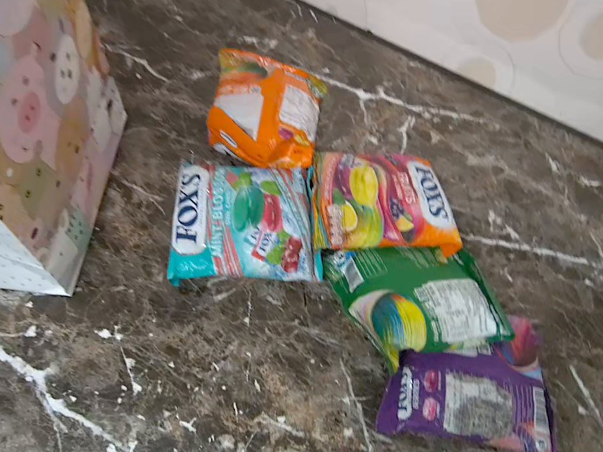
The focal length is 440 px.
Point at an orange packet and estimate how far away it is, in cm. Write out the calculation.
Position in the image: (263, 113)
Endpoints: (214, 101), (317, 122)
Apparent size = √((317 − 214)² + (122 − 101)²) = 105 px
Physical size ≈ 11.4 cm
Depth = focal length × physical size ÷ apparent size = 440 × 11.4 ÷ 105 = 47.8 cm
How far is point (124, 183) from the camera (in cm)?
46.4
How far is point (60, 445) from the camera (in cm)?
36.3
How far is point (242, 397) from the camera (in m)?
0.396
